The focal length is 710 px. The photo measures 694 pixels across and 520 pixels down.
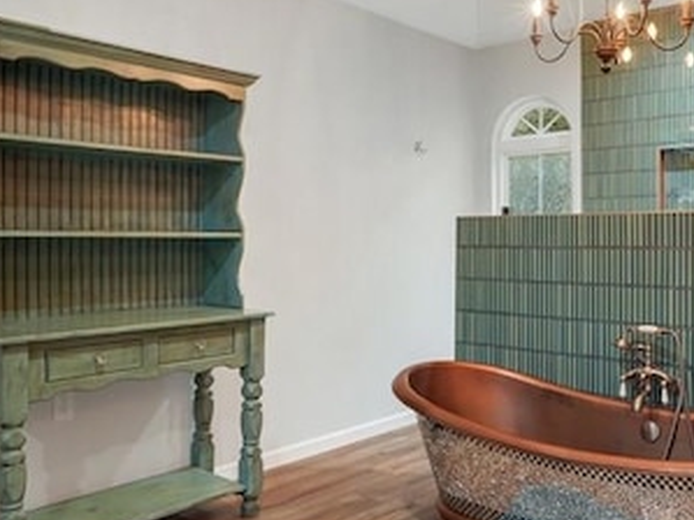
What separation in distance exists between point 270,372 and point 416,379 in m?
1.10

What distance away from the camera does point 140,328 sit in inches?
111

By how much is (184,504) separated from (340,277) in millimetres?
1719

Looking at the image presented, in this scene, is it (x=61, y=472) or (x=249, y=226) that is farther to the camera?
(x=249, y=226)

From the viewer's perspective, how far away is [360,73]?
175 inches

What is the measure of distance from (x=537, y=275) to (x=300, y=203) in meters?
1.43

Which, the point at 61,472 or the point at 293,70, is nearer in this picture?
the point at 61,472

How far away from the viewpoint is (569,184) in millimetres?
4221

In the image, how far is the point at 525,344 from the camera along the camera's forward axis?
3.45 m

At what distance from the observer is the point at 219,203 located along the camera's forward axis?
3463 mm

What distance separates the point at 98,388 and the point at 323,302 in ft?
5.21

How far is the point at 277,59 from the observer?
3939 millimetres

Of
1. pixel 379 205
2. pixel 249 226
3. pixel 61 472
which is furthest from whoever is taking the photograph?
pixel 379 205

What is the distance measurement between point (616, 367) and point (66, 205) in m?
2.49

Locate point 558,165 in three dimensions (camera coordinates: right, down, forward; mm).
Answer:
(1404, -622, 4625)

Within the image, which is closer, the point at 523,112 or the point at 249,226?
the point at 249,226

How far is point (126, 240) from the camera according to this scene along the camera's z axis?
10.7 feet

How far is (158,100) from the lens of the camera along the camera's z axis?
3389 mm

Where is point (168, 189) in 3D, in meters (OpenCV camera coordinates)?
(-0.84, -0.33, 3.43)

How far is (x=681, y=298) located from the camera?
292 cm

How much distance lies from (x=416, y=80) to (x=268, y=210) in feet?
5.33

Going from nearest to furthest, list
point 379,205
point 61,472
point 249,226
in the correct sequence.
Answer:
point 61,472 → point 249,226 → point 379,205

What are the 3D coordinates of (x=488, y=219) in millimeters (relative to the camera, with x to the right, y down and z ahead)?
(734, -209, 3619)
